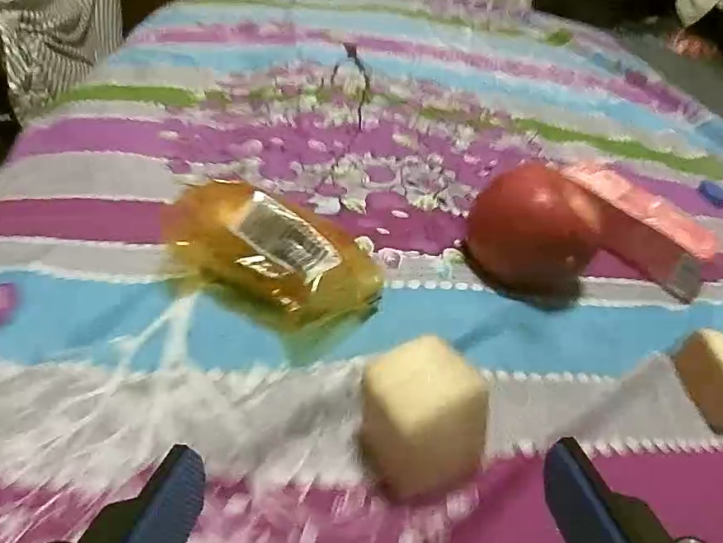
<question>Seen from the camera, does reaching the yellow wrapper from its left put the hand between the beige cube at x=424, y=413 and the yellow wrapper?</question>
<answer>No.</answer>
<question>An arrow drawn on the photo from the yellow wrapper to the red apple points which way horizontally, right or left?</question>
<answer>Right.</answer>
<question>Would shoving the pink box at x=645, y=225 rightward bring it closer to the middle of the picture?</question>
<answer>No.</answer>
<question>To slide the red apple toward the centre of the photo, which side of it should you push on, left or right?</question>
<answer>Right.</answer>
<question>A curtain is lowered over the photo from its top edge. Which of the beige cube at x=424, y=413 or the red apple gets covered first?</question>
<answer>The red apple.</answer>
<question>In a top-to-bottom list of what's in the photo, would the beige cube at x=424, y=413 be placed after the red apple?</question>
<answer>Yes.</answer>
